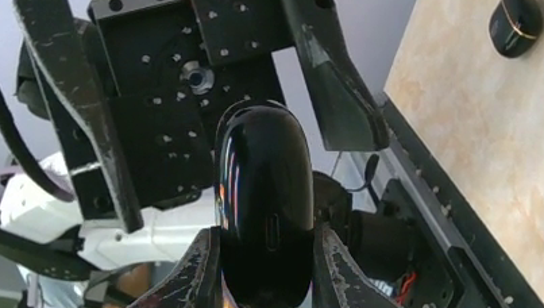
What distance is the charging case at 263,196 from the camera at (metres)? approx. 0.130 m
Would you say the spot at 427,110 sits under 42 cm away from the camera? no
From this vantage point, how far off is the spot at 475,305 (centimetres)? approx. 44.4 cm
